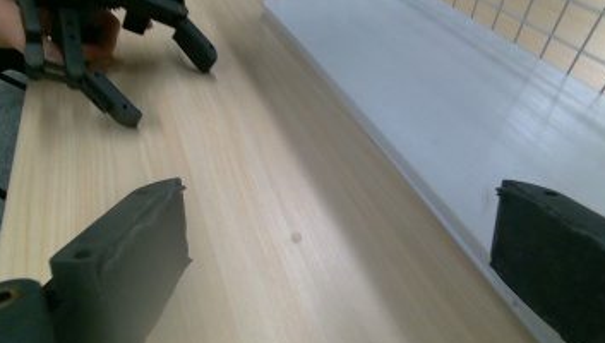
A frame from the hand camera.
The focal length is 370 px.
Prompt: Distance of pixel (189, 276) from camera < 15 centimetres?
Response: nope

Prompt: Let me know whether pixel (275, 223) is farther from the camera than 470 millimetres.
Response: nope

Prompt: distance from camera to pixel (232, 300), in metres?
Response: 0.176 metres from the camera.

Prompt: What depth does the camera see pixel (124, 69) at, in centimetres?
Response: Roughly 32.1 centimetres.

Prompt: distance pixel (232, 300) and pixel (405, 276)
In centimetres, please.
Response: About 8.4 centimetres apart.

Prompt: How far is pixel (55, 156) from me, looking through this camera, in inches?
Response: Close to 9.8 inches.

